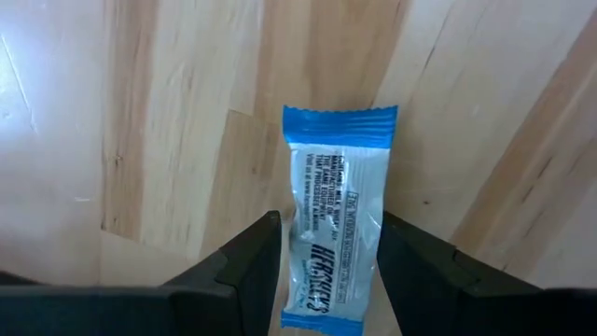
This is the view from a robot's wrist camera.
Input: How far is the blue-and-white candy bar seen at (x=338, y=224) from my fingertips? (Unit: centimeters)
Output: approximately 1.5 cm
